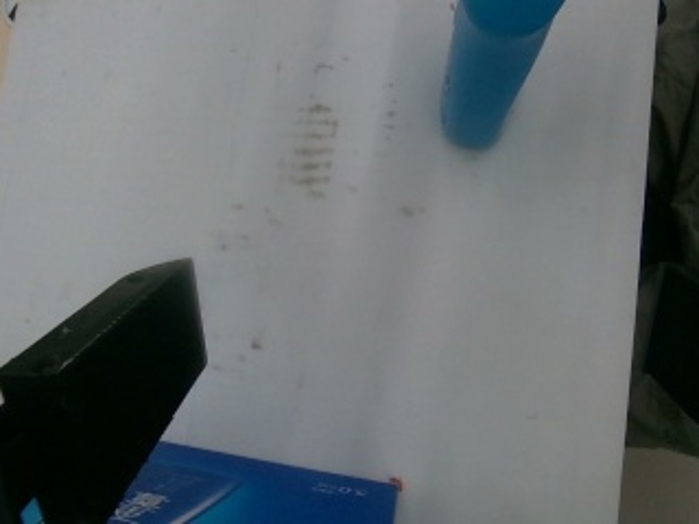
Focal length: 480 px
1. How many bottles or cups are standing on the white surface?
just one
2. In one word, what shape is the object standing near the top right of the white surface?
cylindrical
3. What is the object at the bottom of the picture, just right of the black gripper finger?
a blue box
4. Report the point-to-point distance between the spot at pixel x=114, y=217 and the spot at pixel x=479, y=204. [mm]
275 millimetres
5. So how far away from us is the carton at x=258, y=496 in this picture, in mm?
271 millimetres
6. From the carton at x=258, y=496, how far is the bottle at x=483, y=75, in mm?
261 millimetres
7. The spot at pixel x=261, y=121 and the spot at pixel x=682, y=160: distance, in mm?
387 millimetres
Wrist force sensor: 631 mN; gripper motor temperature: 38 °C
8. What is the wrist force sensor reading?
631 mN
